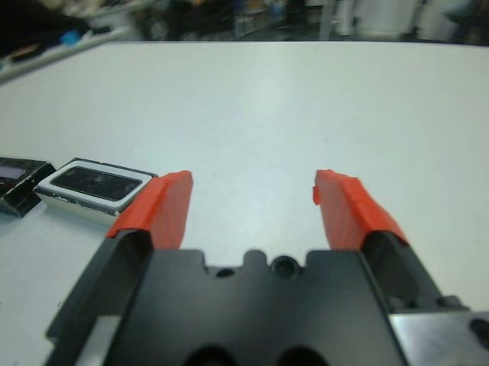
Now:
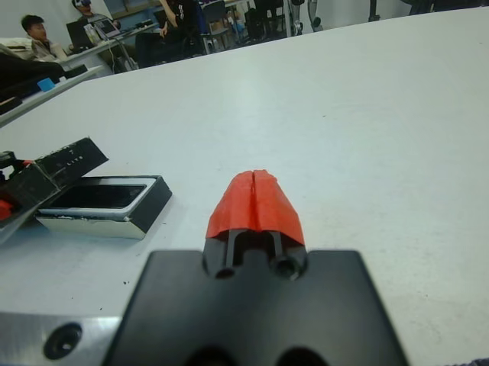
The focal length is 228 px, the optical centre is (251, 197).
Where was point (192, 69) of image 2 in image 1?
[214, 56]
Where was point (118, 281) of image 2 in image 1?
hidden
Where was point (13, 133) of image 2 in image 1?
[28, 87]
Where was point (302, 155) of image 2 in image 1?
[295, 180]
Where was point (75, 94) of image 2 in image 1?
[95, 58]
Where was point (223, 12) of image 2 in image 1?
out of view
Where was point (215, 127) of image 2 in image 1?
[221, 129]
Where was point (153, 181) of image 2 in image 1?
[149, 178]
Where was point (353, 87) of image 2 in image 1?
[364, 115]
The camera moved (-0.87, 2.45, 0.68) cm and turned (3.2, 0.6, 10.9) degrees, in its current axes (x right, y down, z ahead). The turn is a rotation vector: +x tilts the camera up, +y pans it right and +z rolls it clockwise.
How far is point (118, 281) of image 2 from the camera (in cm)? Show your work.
In image 1: hidden, so can't triangulate
Depth ~ 14.1 cm
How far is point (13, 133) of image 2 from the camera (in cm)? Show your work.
In image 1: (28, 87)
Lens distortion: too large to triangulate
Depth ~ 47.1 cm
